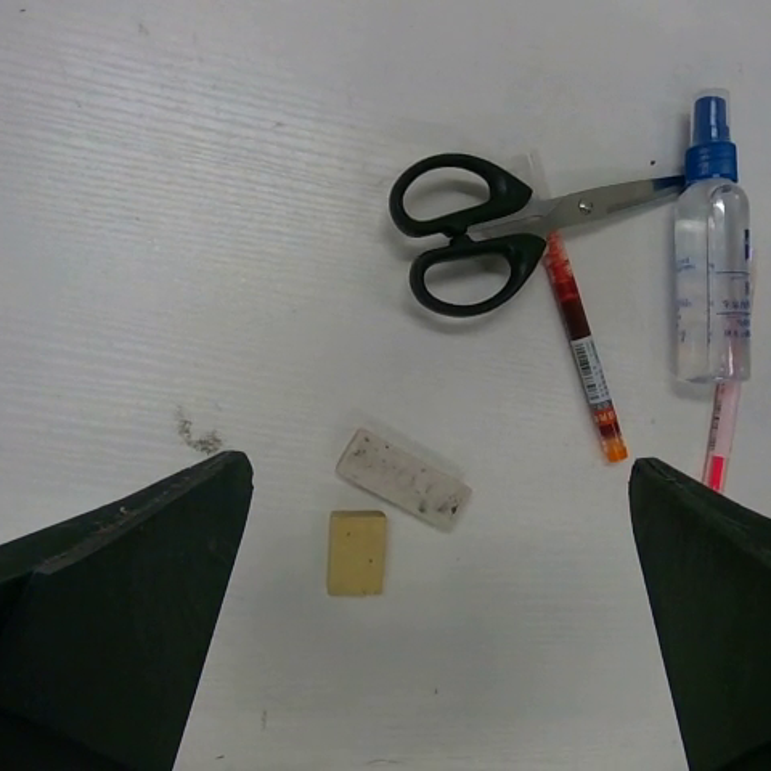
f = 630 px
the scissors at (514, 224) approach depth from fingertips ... 140 mm.
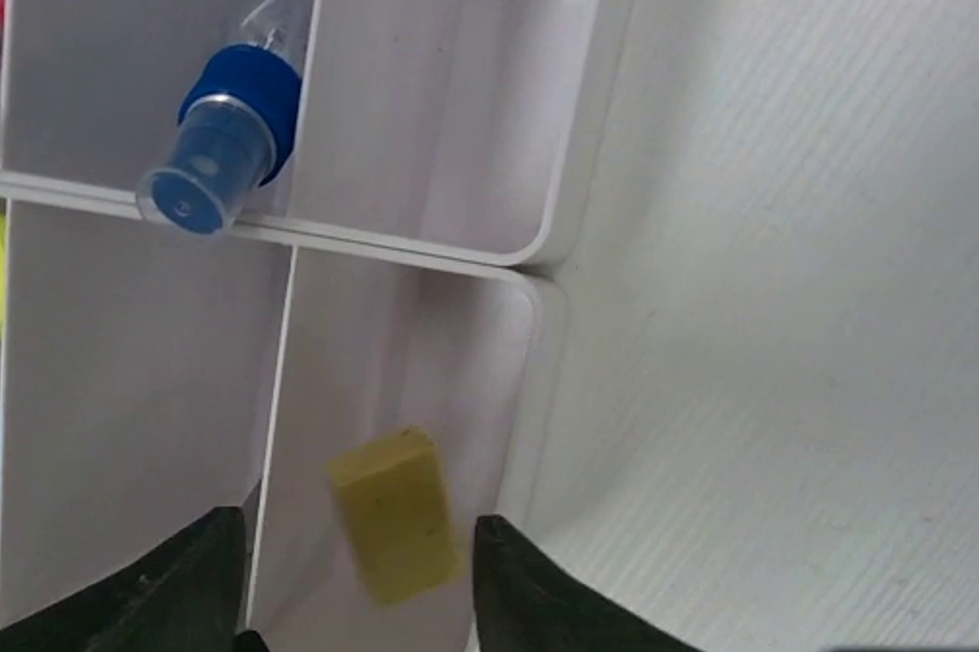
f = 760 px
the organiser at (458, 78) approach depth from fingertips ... 134 mm.
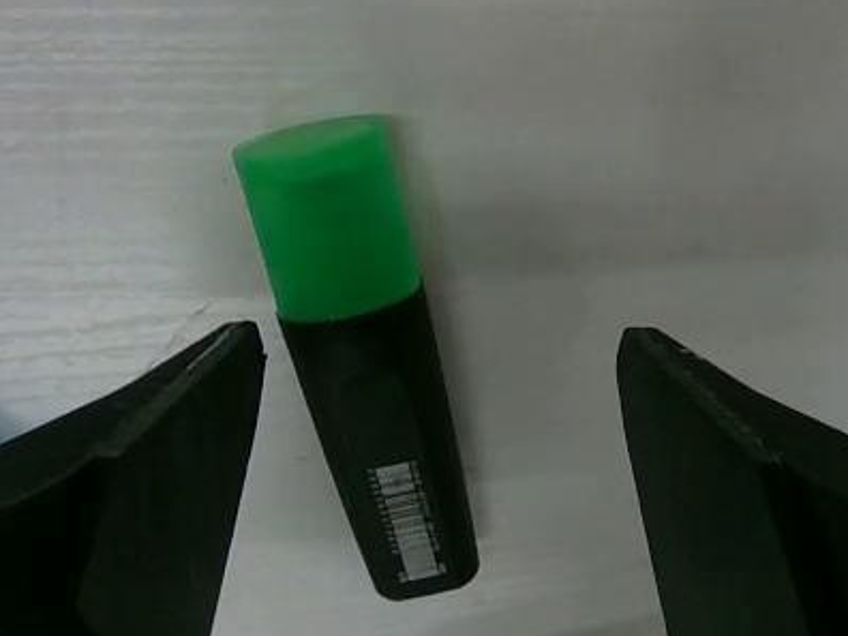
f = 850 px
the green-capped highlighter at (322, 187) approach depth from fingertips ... 16 mm.
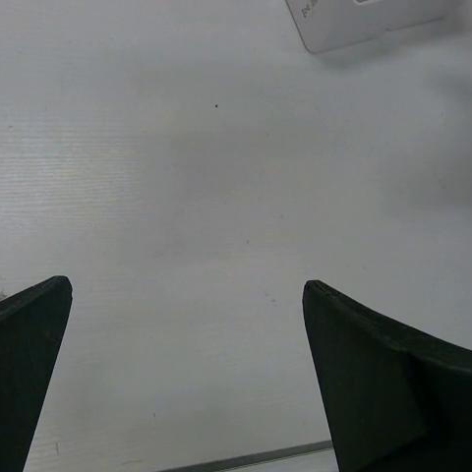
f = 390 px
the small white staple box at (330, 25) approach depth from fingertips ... 267 mm.
